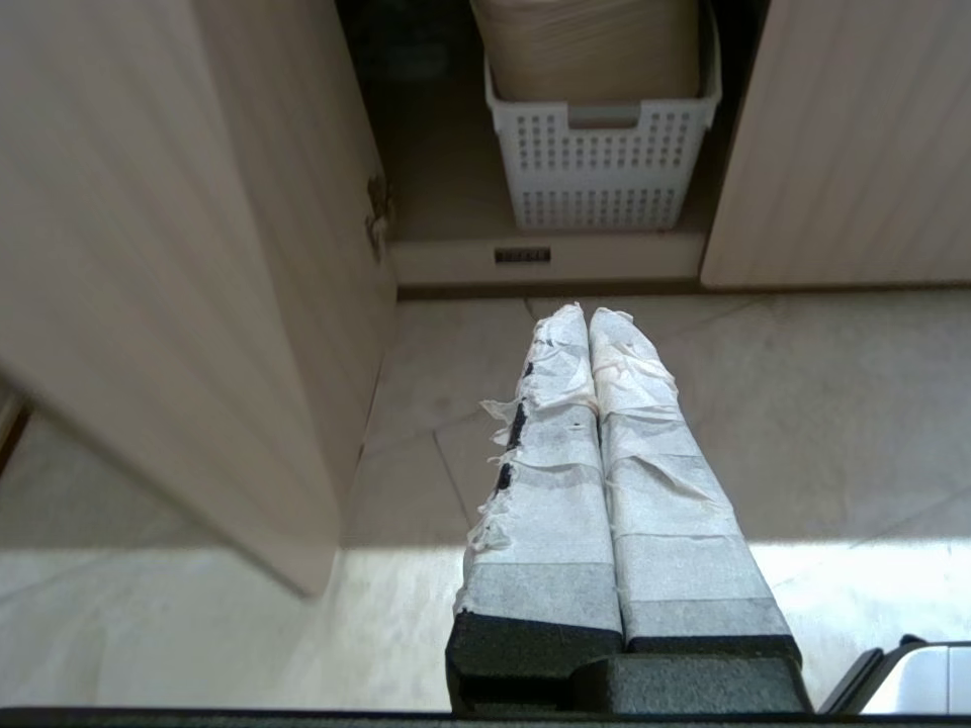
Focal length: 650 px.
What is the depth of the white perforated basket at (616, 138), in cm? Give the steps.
True span ≈ 24.3 cm
Edge pixels: (503, 160), (712, 121)
Apparent span = √((712 − 503)² + (160 − 121)²) = 213 px
Distance from the camera = focal length × true span / apparent span = 650 × 24.3 / 213 = 74.2 cm
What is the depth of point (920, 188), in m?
0.714
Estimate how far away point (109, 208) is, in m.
0.347
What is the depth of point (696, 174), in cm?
85.6
